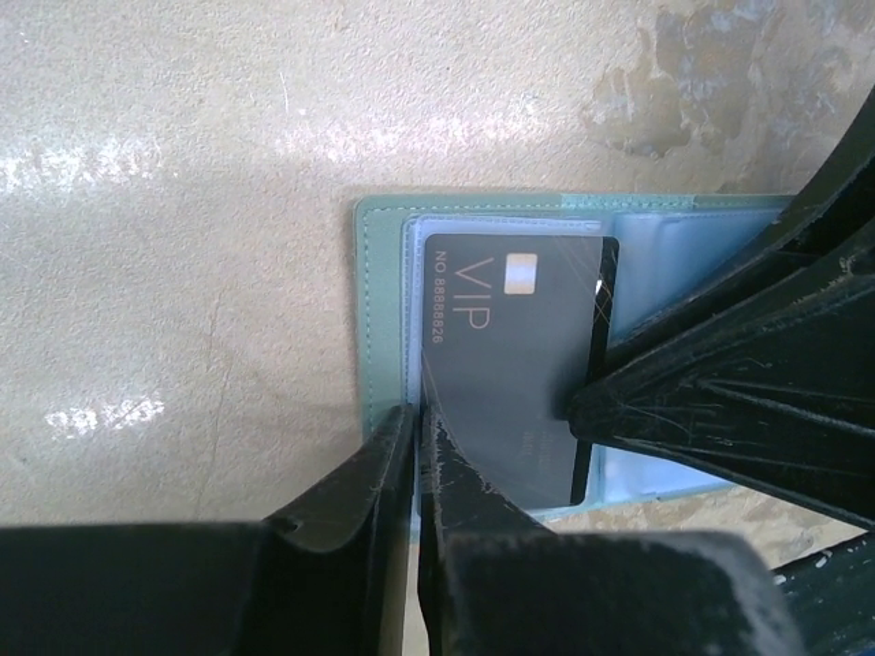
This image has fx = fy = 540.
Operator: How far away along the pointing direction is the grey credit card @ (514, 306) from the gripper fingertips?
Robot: 0.9 in
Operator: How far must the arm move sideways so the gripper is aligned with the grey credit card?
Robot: right: 1.1 in
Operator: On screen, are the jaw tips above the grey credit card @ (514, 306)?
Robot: no
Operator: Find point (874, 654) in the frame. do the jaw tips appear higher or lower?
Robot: higher
